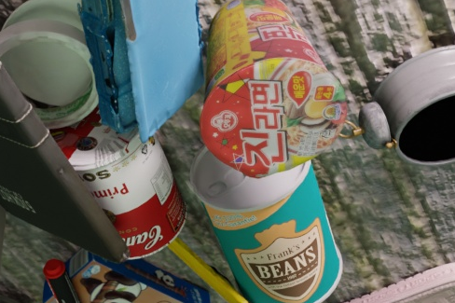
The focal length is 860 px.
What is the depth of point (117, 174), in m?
0.667
